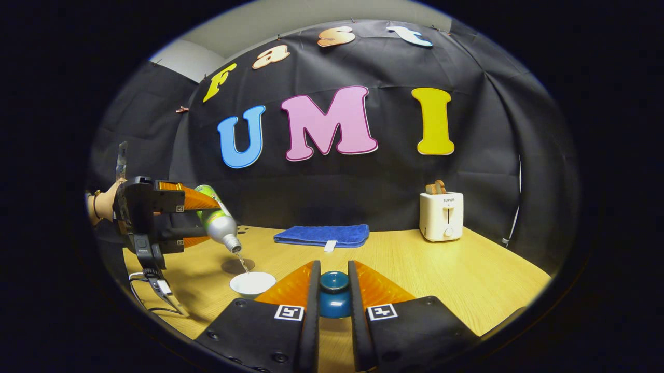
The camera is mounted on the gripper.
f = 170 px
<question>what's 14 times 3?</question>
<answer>42</answer>
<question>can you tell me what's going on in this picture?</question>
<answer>two grippers are working at a wooden table, one tipping a bottle over a white dish and the other at a dark teal object, with a toaster, a blue cloth and big colorful letters on a black curtain behind.</answer>
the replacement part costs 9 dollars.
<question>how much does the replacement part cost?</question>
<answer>9 dollars</answer>
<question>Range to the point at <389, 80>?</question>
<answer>The distance from the camera to the point at <389, 80> comes out to 50.0 cm.</answer>
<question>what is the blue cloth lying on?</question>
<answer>the wooden table</answer>
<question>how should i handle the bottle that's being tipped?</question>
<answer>grip it firmly around the body and tilt it slowly so nothing spills.</answer>
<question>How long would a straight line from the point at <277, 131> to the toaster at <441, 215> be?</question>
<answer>The 3D distance between the point at <277, 131> and the toaster at <441, 215> comes to 73.8 cm.</answer>
